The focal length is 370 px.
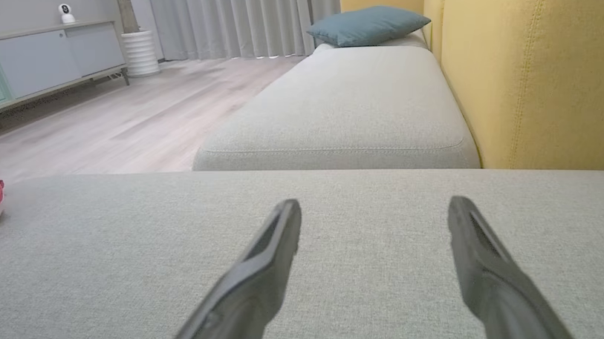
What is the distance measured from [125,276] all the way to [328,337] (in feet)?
0.645

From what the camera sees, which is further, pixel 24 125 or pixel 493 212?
pixel 24 125

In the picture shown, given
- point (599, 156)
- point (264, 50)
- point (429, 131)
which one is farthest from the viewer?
point (264, 50)

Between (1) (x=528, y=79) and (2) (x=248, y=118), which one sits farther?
(2) (x=248, y=118)

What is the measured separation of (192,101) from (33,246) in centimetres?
220.7

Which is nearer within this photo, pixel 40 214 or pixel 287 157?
pixel 40 214

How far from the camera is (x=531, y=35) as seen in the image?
1.550 ft

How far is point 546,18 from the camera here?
0.452 m

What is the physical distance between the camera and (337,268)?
304mm

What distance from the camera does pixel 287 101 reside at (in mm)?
865

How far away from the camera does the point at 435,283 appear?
270 millimetres

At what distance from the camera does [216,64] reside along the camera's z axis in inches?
149.61

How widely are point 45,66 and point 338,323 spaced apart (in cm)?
286.6

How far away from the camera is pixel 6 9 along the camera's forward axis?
2691 millimetres

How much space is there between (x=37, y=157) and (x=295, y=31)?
8.592ft

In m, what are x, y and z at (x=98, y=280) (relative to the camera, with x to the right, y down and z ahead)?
(-0.175, 0.097, 0.348)

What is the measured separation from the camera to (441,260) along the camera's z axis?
29.0 cm

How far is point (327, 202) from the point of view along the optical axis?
40.7 centimetres

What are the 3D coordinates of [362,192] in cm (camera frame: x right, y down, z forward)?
(7.0, 2.7, 41.9)

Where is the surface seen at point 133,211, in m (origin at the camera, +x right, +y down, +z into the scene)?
(-0.190, 0.049, 0.457)

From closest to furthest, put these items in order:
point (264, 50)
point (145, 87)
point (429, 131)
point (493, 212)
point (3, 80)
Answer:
point (493, 212)
point (429, 131)
point (3, 80)
point (145, 87)
point (264, 50)

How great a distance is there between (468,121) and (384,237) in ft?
1.815

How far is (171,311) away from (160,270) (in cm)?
5.7
